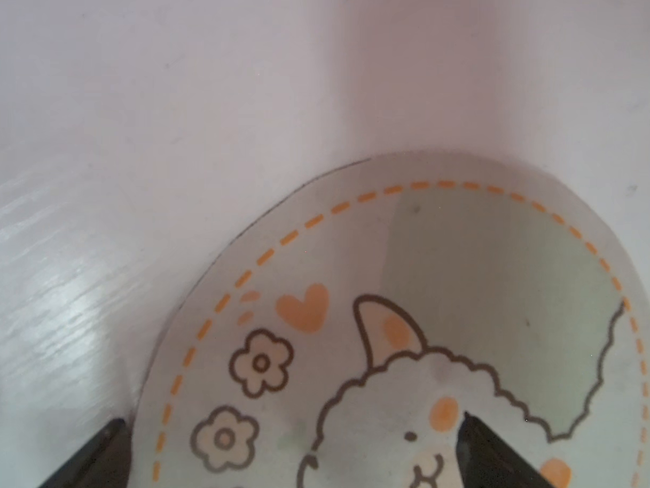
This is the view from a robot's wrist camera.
From where the picture was taken, the surface at column 244, row 269 is about 93 mm away.
From where the picture was taken, the surface at column 383, row 181 is about 101 mm away.
From where the picture was taken, the surface at column 640, row 437 is about 138 mm away.
From where the picture was taken, the surface at column 557, row 16 is about 109 mm away.
From where the picture was taken, the surface at column 245, row 334 is about 95 mm away.
From where the picture was taken, the surface at column 592, row 219 is about 121 mm away.
From the look of it, the surface at column 345, row 144 is 97 mm from the camera.
